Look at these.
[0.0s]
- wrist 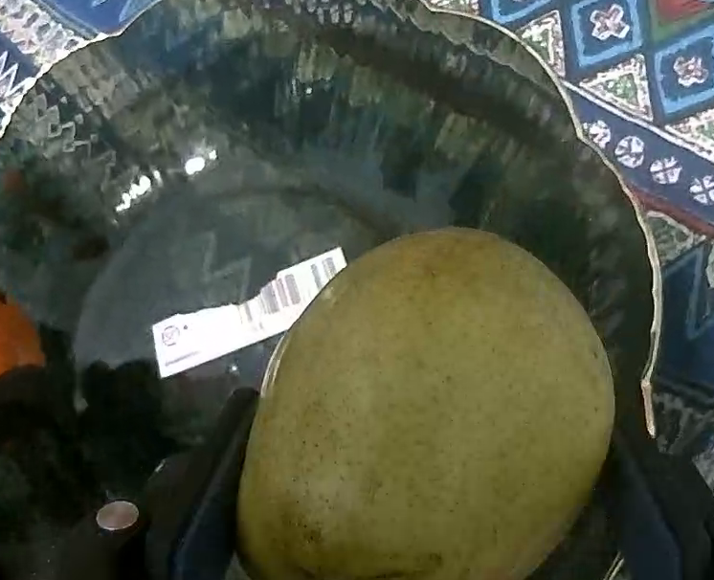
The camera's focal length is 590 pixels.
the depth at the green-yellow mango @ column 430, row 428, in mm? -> 80
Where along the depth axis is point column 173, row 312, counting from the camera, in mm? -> 204
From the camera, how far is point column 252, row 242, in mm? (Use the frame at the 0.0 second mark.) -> 204
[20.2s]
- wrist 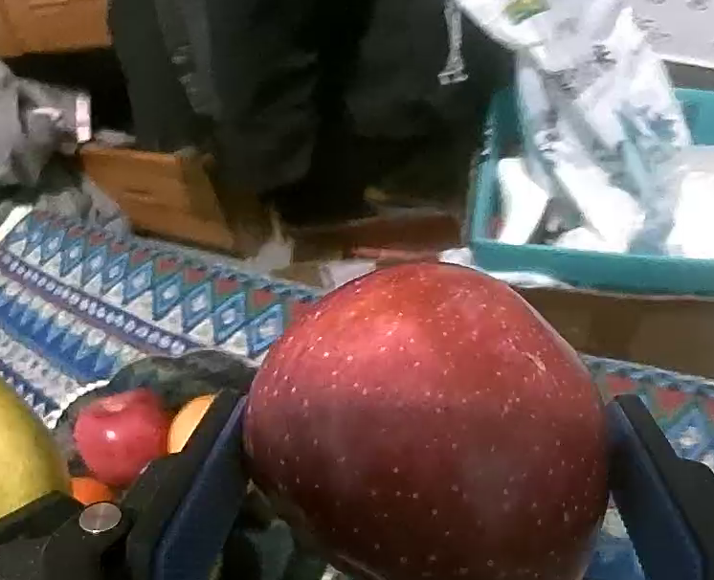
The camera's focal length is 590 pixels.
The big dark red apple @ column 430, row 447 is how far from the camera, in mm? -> 82
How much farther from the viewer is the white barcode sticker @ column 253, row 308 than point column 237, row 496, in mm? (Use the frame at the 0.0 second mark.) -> 106
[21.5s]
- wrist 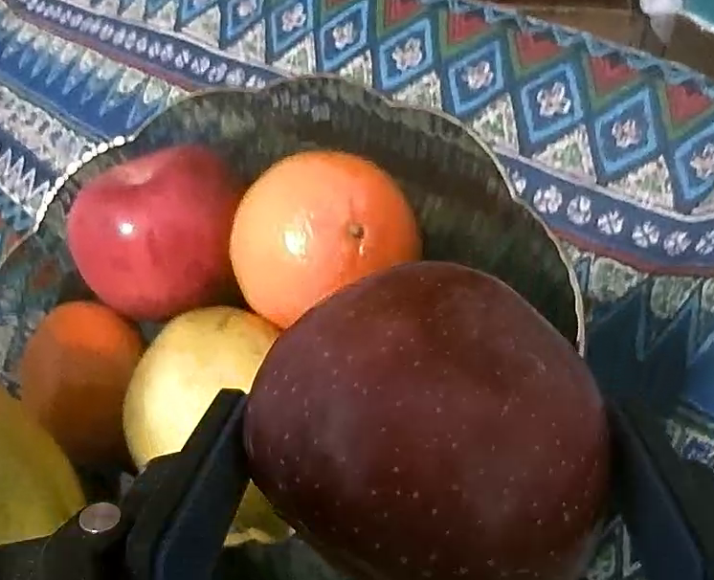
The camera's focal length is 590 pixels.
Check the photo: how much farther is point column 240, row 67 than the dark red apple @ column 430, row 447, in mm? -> 213
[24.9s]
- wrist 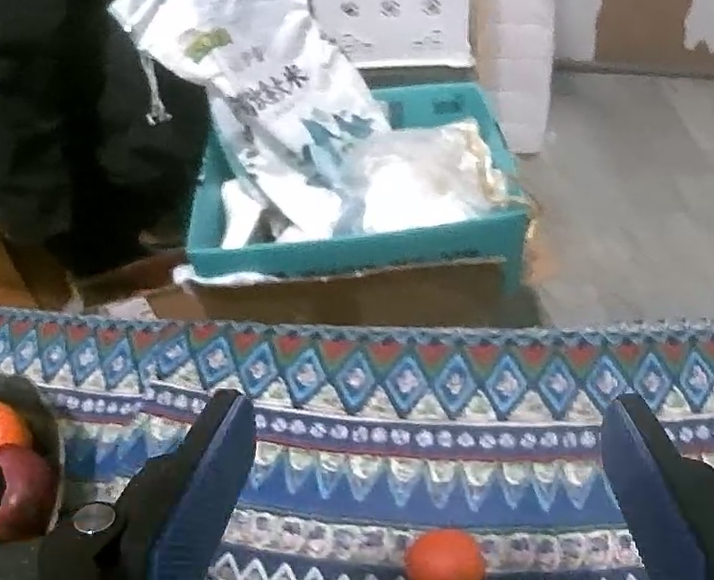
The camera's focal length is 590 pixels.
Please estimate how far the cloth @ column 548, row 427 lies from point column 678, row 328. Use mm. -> 133
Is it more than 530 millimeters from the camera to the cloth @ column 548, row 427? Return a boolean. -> false
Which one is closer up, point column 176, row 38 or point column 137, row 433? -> point column 137, row 433
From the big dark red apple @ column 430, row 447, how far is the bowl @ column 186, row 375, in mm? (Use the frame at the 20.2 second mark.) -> 349
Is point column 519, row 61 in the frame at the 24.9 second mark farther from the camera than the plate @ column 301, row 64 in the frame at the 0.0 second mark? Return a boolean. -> true
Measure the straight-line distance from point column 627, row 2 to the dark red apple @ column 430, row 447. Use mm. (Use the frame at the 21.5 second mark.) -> 593
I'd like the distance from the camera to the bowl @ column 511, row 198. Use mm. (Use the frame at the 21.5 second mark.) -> 178
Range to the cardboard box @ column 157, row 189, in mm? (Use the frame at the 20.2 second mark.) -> 980
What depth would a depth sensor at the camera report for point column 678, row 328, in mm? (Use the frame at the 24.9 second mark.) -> 406
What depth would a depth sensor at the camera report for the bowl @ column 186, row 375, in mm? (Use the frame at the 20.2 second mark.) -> 403
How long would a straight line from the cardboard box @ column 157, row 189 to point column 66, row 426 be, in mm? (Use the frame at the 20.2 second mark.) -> 664
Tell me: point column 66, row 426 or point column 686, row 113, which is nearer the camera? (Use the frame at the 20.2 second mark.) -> point column 66, row 426
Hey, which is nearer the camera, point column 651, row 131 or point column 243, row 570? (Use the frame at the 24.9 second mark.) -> point column 243, row 570
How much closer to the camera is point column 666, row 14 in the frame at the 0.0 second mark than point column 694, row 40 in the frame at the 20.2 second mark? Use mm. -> 400
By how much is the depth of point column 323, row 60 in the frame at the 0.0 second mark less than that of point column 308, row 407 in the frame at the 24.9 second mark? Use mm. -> 220
